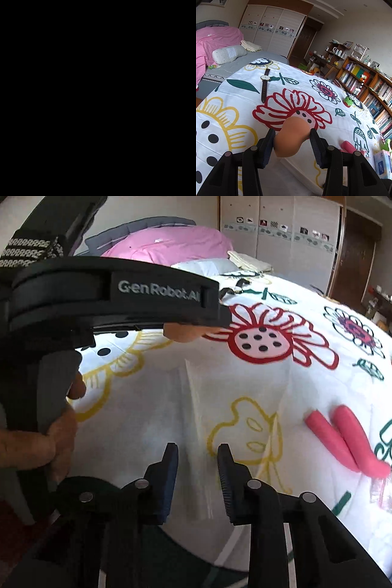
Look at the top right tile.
How wide is the soft tan egg-shaped sponge at <291, 135> from the gripper's point of view? A rough figure will do.
Answer: about 31 mm
Estimate the true distance between the wristwatch at <265, 85> and the soft tan egg-shaped sponge at <291, 135>. A rough figure will do.
Answer: about 166 mm
What's the spatial distance between the flower-print cloth at <232, 96> and the strawberry-shaped toy at <348, 101>? A rough figure will do.
Answer: about 416 mm
Is it the soft tan egg-shaped sponge at <291, 135> or the strawberry-shaped toy at <348, 101> that's farther from the camera?
Answer: the strawberry-shaped toy
